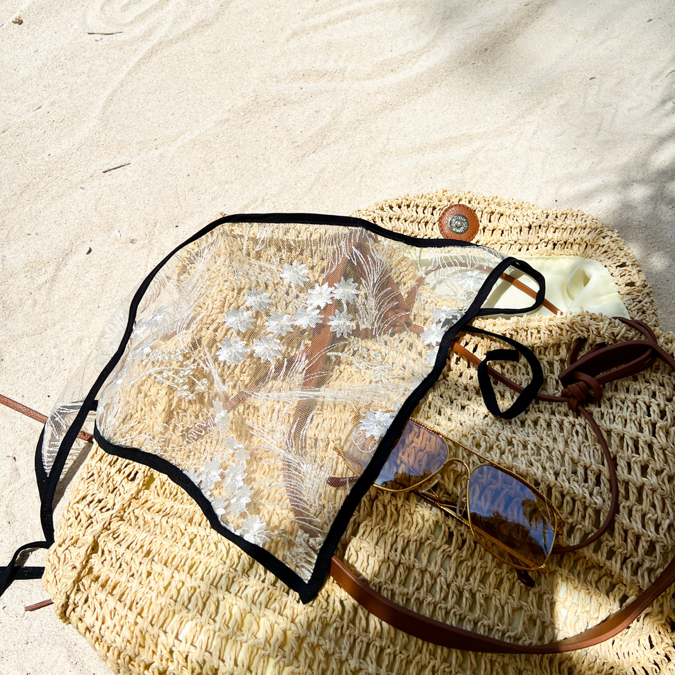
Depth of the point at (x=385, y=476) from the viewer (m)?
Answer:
0.427 m
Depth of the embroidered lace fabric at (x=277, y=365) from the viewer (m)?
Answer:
0.474 m
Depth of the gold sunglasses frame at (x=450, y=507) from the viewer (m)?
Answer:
0.417 m
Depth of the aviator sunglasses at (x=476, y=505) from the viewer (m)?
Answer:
0.411 m
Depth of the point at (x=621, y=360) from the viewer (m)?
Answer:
0.442 m
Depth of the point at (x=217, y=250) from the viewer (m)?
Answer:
0.500 m
